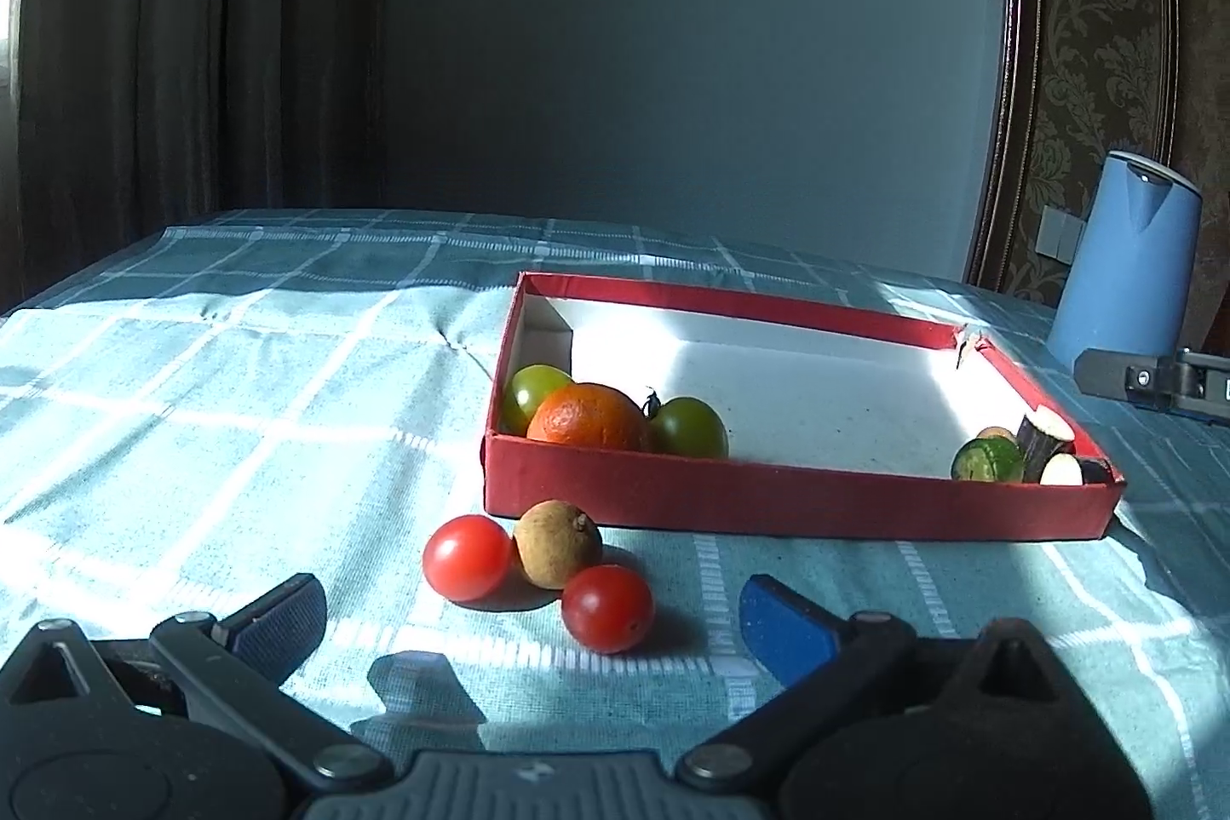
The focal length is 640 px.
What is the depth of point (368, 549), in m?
0.203
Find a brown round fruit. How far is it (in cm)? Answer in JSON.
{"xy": [559, 540], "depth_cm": 18.6}
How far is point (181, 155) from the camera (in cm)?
75.6
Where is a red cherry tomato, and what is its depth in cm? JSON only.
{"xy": [606, 601], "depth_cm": 16.7}
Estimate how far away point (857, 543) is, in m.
0.225
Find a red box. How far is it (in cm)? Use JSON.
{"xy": [847, 413], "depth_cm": 31.7}
